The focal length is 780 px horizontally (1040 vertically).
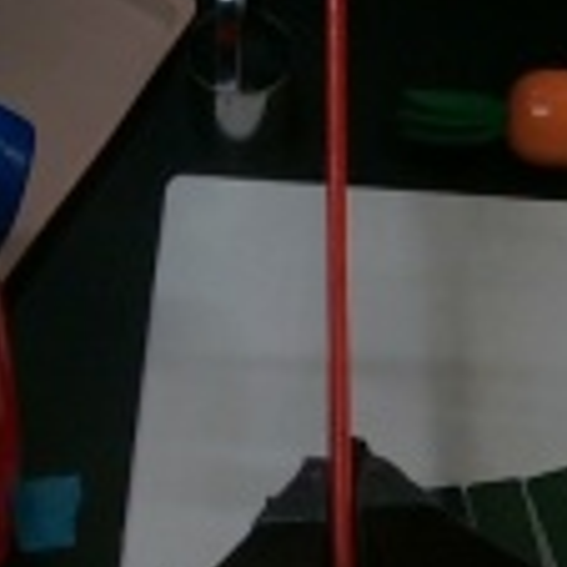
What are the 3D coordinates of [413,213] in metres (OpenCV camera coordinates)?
(0.059, -0.023, 0.352)

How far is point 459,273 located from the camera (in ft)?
1.10

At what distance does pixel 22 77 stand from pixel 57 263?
0.318 ft

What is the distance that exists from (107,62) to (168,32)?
0.110 ft

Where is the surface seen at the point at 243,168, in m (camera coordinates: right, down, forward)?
(-0.018, -0.040, 0.366)

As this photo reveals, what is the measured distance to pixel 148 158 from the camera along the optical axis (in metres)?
0.37

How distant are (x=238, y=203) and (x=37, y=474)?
0.412 feet

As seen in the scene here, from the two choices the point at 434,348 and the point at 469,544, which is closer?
the point at 469,544

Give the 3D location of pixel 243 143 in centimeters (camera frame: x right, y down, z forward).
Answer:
(-1.9, -4.9, 37.4)

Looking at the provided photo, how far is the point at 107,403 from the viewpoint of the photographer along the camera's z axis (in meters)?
0.30

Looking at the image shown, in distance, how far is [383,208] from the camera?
0.35 meters

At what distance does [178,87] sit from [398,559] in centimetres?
32.1

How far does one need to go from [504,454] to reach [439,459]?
0.03 m

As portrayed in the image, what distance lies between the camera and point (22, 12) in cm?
41.9

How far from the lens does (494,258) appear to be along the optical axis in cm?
34.1

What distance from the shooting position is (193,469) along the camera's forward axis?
0.28m

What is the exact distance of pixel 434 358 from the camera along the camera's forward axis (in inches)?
12.28

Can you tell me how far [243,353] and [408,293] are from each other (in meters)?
0.07

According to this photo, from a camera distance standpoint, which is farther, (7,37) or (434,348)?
(7,37)

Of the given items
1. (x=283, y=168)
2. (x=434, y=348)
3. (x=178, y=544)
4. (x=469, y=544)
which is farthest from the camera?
(x=283, y=168)

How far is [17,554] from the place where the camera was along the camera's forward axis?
0.873 feet

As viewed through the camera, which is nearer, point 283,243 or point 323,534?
point 323,534

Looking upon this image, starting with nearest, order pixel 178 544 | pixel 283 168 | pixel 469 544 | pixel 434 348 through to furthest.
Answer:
pixel 469 544 → pixel 178 544 → pixel 434 348 → pixel 283 168
